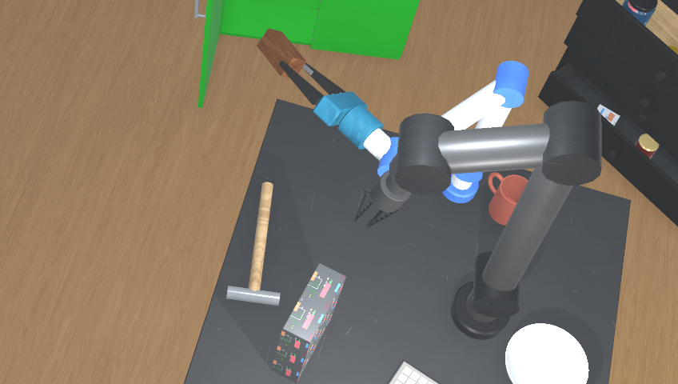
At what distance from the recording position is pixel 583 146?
1.869m

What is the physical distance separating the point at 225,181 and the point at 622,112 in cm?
133.0

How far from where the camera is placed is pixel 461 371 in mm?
2443

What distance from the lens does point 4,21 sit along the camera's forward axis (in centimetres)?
367.6

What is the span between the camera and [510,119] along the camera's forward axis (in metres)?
3.785

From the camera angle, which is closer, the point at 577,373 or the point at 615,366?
the point at 577,373

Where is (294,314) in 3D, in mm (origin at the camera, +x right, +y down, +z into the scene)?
(-84, 233, 2212)

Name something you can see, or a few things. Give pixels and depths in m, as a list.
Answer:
- box [307, 322]: 2.208 m
- block [281, 51]: 2.394 m

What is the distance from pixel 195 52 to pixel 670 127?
58.53 inches

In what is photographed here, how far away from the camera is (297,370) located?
7.608 ft

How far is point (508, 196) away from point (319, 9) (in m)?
1.205

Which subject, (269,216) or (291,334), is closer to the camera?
(291,334)

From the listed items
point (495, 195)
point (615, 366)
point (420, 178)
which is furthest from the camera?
point (615, 366)

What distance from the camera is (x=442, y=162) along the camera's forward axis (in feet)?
6.383

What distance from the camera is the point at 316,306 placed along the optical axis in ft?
7.309

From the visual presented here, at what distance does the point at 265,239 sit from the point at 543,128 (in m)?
0.797

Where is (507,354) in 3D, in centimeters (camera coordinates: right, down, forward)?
(35.0, 33.9, 242.4)

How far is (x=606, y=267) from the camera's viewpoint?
262.2cm
